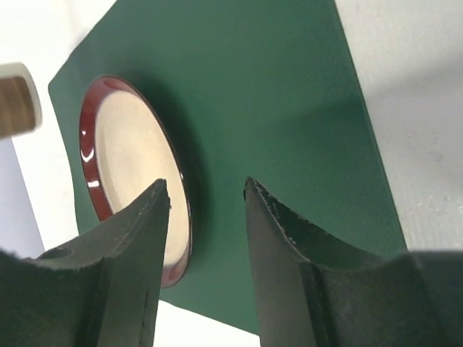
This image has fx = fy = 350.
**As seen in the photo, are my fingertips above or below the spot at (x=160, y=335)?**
Above.

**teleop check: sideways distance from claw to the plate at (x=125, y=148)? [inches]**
3.2 inches left.

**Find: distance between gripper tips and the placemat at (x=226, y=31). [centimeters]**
11.4 centimeters.

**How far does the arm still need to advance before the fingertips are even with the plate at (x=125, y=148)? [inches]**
5.2 inches.

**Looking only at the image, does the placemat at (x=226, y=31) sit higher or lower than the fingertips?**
Higher.

